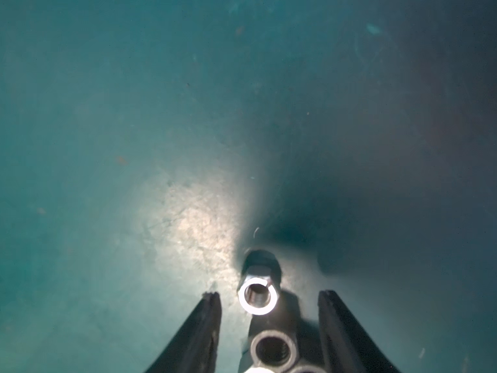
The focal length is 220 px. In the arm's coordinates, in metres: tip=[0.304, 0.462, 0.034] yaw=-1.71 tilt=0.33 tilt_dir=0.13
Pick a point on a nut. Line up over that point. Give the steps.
Nut: at (259, 294)
Spot straight below the gripper: (266, 301)
Gap right in the image ~ -0.004 m
Gap up in the image ~ -0.001 m
Image right, in the arm's axes = (cos(yaw), sin(yaw)) = (cos(-1.71), sin(-1.71)) = (-0.139, -0.990)
Image up, in the arm's axes = (-sin(yaw), cos(yaw)) = (0.990, -0.139)
Move = gap right * image right + gap up * image up = -0.004 * (-0.139, -0.990) + (-0.001) * (0.990, -0.139) = (0.000, 0.004) m
Target = tip + move = (0.304, 0.462) + (0.000, 0.004) = (0.304, 0.466) m
Distance to move = sqrt(0.000**2 + 0.004**2) = 0.004 m
Lined up to begin with (within 0.02 m)? 0.004 < 0.02, so yes
